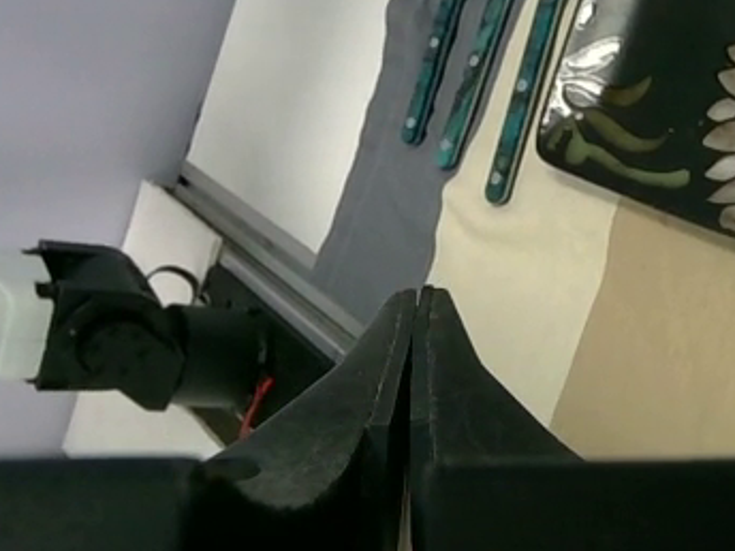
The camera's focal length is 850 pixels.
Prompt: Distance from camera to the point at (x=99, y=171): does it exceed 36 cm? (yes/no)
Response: yes

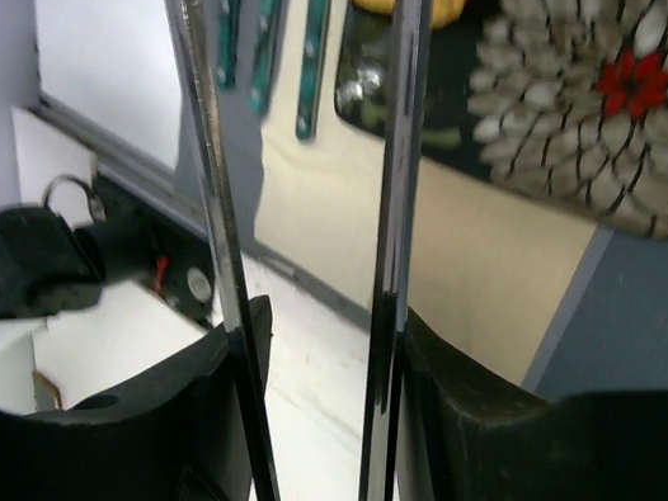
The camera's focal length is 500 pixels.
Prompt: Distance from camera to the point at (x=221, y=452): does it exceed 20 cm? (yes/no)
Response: no

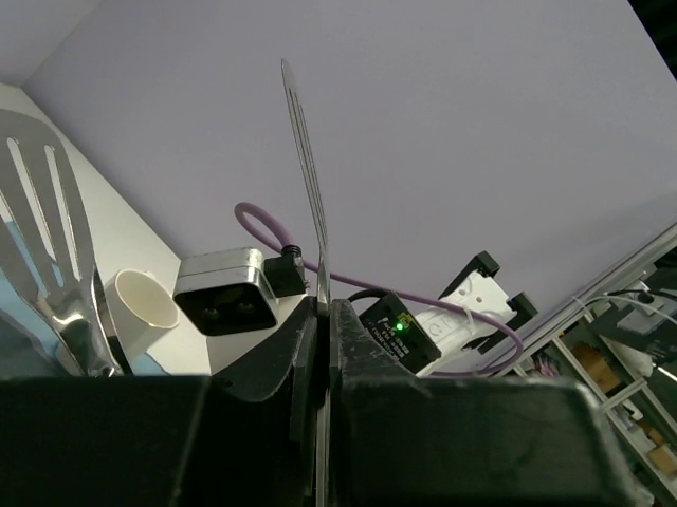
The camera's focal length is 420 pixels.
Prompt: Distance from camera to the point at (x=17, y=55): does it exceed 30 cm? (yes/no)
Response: yes

